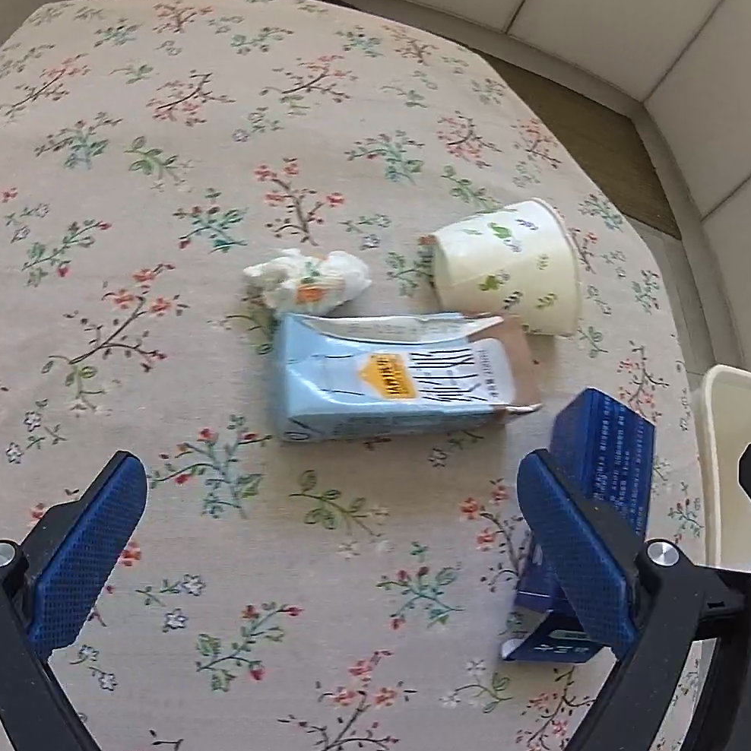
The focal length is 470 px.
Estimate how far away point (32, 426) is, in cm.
18.0
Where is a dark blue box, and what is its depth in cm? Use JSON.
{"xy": [601, 479], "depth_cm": 18.6}
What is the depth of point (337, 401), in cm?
18.5
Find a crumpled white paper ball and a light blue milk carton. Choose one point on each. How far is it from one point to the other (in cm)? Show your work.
Crumpled white paper ball: pixel (308, 281), depth ≈ 21.1 cm
Light blue milk carton: pixel (388, 388), depth ≈ 19.5 cm
Offset in the image plane ≈ 5.7 cm
Depth offset = 21.1 - 19.5 = 1.6 cm
Distance = sqrt(offset in the image plane^2 + depth offset^2) = sqrt(5.7^2 + 1.6^2) = 5.9 cm
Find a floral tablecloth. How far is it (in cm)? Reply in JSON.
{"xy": [46, 258], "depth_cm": 21.4}
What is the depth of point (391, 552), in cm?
19.4
